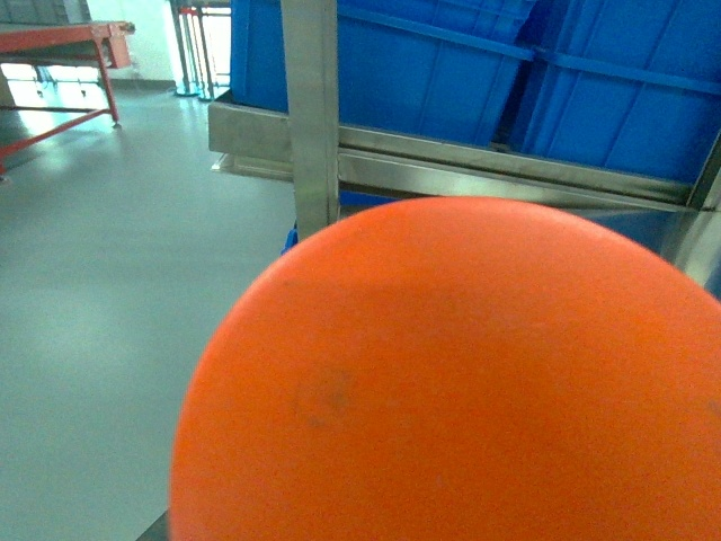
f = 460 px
Of the point at [258, 131] and the point at [269, 322], which lies nearer to the camera?
The point at [269, 322]
Is the orange capacitor @ [452, 382] out past 5 inches from the camera?
No
Estimate how far from the lens the point at [340, 301] is.
About 2.8 inches
Estimate the true distance between the orange capacitor @ [452, 382] and the point at [258, 131].
About 26.0 inches
The point at [580, 150] vs the point at [634, 390]: is the first one farther from the camera?
Yes
